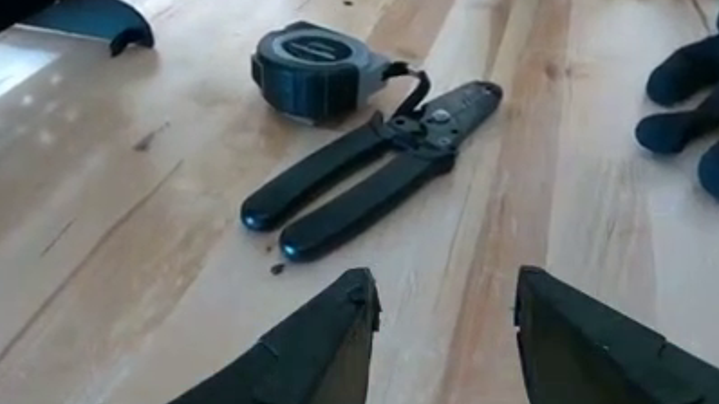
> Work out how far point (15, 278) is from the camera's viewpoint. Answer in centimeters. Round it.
23 cm
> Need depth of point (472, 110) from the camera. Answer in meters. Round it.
0.31 m
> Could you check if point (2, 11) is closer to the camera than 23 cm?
no
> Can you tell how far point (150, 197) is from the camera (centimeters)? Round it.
27 cm
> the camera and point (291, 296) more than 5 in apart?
yes
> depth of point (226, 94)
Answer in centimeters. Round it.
34 cm
